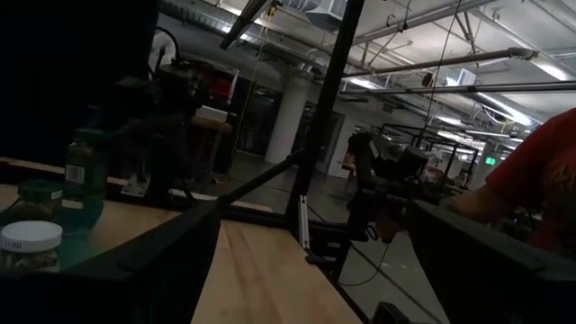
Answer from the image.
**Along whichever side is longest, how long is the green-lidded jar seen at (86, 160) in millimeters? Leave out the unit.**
110

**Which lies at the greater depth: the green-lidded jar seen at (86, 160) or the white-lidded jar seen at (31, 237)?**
green-lidded jar

